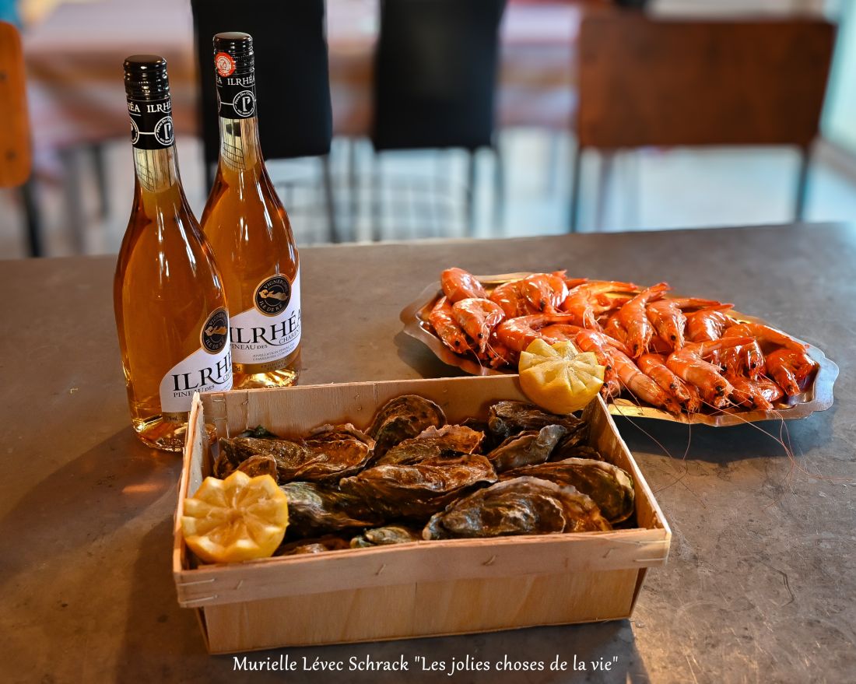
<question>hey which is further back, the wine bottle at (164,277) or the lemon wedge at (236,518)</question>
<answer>The wine bottle</answer>
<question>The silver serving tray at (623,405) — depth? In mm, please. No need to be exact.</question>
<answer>1034 mm</answer>
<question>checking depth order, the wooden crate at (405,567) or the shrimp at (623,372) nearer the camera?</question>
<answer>The wooden crate</answer>
